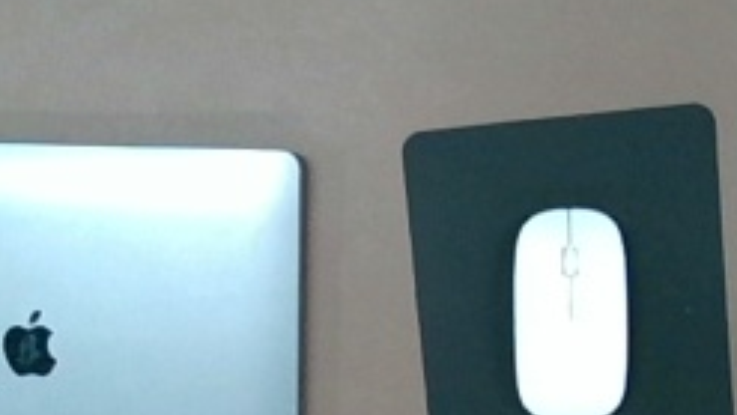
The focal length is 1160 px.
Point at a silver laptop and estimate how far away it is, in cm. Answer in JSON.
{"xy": [25, 332], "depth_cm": 63.8}
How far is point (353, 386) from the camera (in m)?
0.636
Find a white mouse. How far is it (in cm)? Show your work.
Pixel: (568, 255)
Opposite edges: (514, 314), (625, 314)
Size in pixels = 625 - 514 = 111 px
Physical size ≈ 5.7 cm
Depth = focal length · physical size / size in pixels = 1160 · 5.7 / 111 = 59.6 cm
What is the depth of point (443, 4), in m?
0.603
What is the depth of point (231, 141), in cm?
62.3
